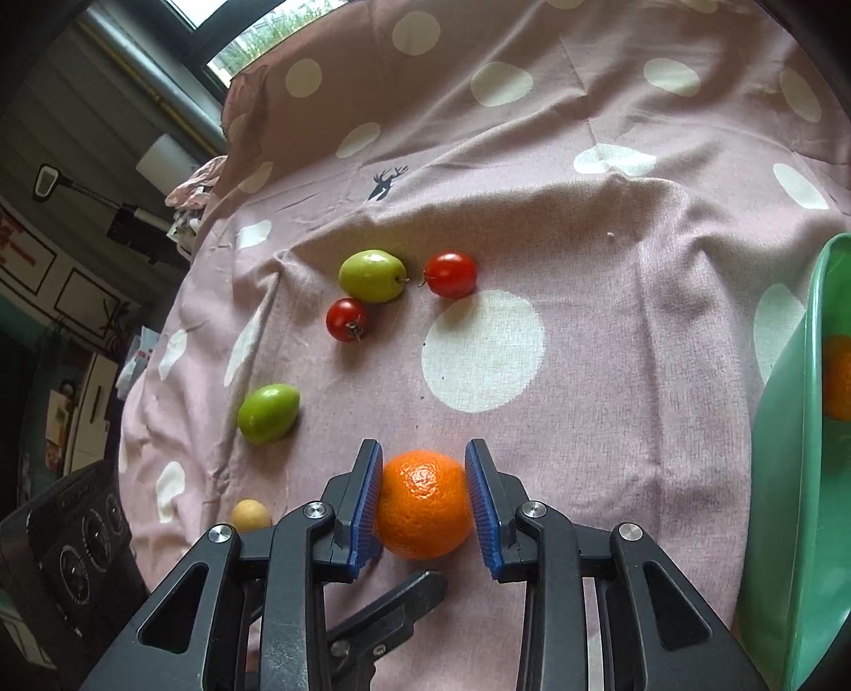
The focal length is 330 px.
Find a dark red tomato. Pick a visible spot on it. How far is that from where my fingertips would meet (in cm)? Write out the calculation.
Where the fingertips would meet: at (427, 455), depth ≈ 12.9 cm
Dark red tomato: at (450, 274), depth ≈ 17.4 cm
Ahead = object depth - fingertip depth = 17.4 - 12.9 = 4.5 cm
Right of the fingertips ≈ 1.3 cm
Down from the fingertips ≈ -8.6 cm
Total distance = sqrt(ahead^2 + right^2 + down^2) = sqrt(4.5^2 + 1.3^2 + (-8.6)^2) = 9.8 cm
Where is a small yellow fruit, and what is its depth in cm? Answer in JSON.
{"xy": [249, 514], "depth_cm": 16.3}
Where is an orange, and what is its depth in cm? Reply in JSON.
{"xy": [424, 516], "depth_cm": 10.6}
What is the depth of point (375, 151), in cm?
30.7
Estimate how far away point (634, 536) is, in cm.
6.2
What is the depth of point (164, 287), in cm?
155.1
